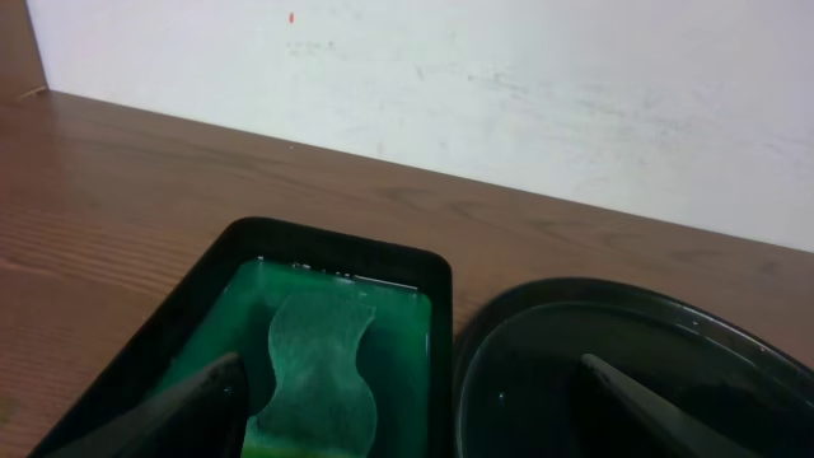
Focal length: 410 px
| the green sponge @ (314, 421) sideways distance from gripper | left 5.1 cm |
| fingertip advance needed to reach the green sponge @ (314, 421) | 8.5 cm |
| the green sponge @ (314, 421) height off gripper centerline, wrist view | down 12.1 cm |
